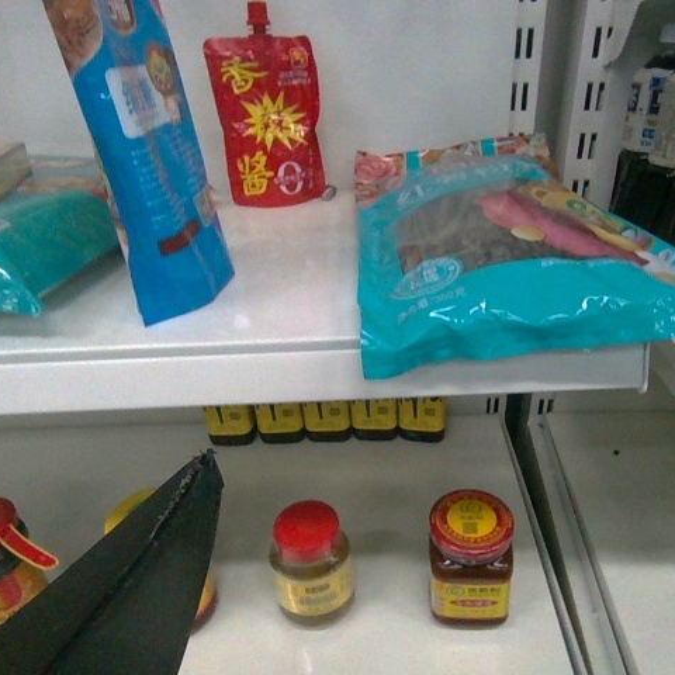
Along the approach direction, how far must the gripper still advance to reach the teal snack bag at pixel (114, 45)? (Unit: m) 0.258m ahead.
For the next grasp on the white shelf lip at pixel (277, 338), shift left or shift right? From what I can see, left.
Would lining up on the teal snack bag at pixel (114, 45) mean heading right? No.
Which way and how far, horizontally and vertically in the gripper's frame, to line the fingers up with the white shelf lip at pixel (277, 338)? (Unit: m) You'd move 0.075m to the left and 0.088m down.
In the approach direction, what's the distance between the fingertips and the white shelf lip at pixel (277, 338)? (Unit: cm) Close to 20.9cm.
